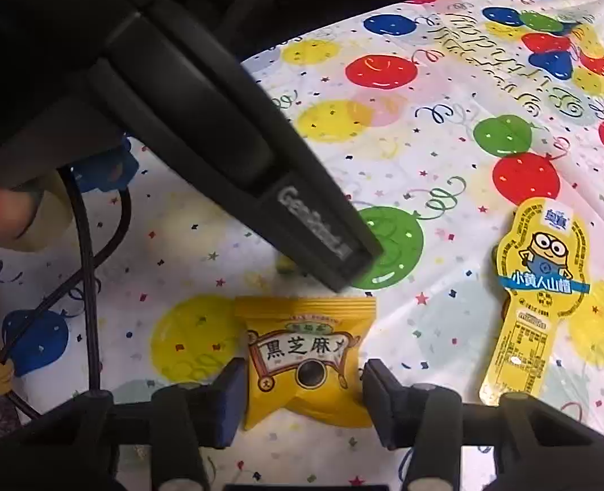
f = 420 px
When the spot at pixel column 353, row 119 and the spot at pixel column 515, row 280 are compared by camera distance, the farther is the spot at pixel column 353, row 119.
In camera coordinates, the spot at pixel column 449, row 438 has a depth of 2.8 in.
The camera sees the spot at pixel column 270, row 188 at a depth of 3.2 in.
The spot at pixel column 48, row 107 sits 3.5 in from the camera.
